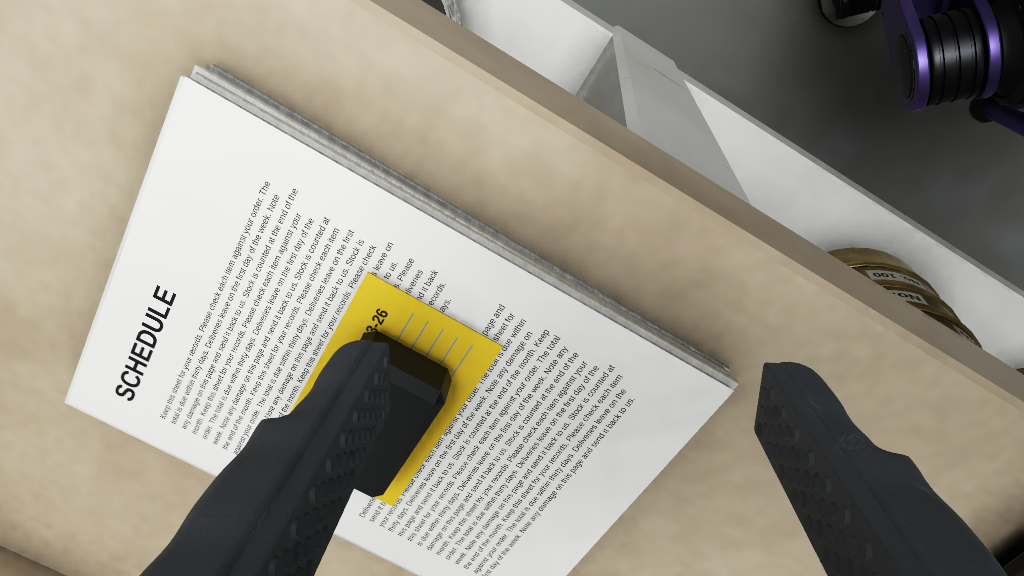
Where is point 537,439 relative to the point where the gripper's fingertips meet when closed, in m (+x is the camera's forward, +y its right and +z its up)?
(0.234, 0.000, -0.059)

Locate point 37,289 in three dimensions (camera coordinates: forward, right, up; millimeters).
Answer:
(417, -264, -1)

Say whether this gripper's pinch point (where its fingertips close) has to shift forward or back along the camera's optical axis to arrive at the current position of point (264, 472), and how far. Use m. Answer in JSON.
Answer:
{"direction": "back", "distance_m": 0.054}

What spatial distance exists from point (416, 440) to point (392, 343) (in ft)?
0.163

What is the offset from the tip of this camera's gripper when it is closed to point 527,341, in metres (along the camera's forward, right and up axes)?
(0.207, -0.006, -0.005)

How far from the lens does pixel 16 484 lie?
486 millimetres

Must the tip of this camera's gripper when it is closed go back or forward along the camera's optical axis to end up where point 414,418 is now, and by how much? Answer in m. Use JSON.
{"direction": "forward", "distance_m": 0.195}

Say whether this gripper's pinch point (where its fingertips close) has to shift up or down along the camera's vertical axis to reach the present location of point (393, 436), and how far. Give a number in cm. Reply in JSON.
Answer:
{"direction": "down", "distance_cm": 5.1}

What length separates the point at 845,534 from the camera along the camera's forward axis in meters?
0.115

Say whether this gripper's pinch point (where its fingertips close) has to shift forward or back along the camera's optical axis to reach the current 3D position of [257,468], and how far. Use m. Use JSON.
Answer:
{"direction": "back", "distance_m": 0.052}

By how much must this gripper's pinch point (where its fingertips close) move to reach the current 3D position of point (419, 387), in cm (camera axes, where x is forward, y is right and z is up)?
(19.0, -5.7, -2.5)

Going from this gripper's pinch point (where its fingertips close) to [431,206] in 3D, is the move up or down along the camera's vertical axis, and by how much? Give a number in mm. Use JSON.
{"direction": "up", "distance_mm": 60}

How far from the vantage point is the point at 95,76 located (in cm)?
35.9

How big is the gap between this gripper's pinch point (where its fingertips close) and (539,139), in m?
0.207

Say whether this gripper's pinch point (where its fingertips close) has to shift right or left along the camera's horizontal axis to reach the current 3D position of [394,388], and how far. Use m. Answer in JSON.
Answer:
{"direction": "left", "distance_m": 0.069}

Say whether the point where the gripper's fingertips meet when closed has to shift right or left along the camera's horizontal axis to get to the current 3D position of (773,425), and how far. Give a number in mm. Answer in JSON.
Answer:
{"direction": "right", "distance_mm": 40}

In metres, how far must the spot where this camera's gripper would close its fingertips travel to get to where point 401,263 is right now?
0.208

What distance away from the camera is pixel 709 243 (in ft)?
1.203

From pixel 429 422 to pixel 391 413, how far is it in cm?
1.9

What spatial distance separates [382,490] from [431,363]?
7.4 cm
